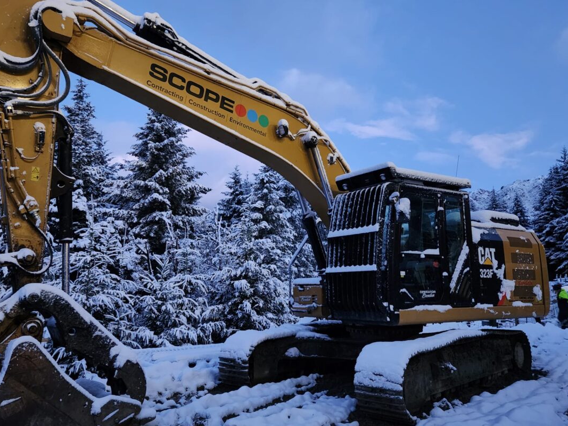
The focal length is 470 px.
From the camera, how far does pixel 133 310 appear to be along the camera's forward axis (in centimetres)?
1050

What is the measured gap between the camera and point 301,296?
7.19 metres

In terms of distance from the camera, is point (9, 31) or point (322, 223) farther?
point (322, 223)

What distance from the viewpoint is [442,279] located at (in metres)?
5.49

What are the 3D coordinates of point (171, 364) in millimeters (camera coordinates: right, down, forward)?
(-1487, 1995, 6168)

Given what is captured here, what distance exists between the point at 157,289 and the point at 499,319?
26.7ft

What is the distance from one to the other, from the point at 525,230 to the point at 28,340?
682 cm

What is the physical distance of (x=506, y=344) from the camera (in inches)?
262

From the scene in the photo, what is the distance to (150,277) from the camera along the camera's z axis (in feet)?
40.4

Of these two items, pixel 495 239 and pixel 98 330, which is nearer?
pixel 98 330

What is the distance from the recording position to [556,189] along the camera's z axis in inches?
1572

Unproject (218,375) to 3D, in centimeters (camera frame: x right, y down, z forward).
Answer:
(-83, 206, 594)

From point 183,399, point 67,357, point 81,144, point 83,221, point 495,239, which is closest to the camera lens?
point 183,399

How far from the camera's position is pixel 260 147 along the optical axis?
5712mm

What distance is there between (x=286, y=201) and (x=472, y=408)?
18055 millimetres

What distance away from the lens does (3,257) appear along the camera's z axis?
11.8 feet

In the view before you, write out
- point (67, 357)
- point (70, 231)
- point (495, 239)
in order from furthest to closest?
point (67, 357) > point (495, 239) > point (70, 231)

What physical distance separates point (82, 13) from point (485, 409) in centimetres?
566

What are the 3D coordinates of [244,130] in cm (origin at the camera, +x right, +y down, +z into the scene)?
(-47, -98, 557)

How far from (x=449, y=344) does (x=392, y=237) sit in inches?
57.3

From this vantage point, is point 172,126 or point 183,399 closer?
point 183,399

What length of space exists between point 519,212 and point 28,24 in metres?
47.2

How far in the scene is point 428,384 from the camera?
5.02 meters
